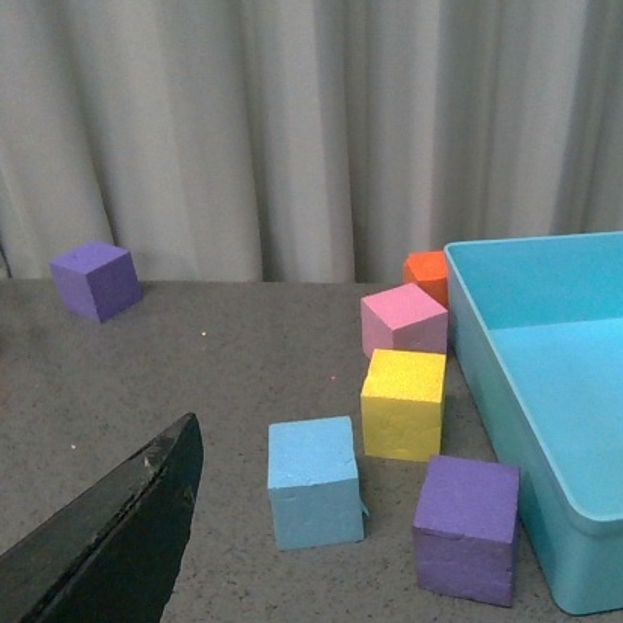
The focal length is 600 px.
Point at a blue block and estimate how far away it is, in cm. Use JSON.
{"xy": [314, 480], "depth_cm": 37.4}
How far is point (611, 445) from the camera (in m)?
0.479
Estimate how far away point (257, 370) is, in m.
0.572
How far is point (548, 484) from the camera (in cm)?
34.4
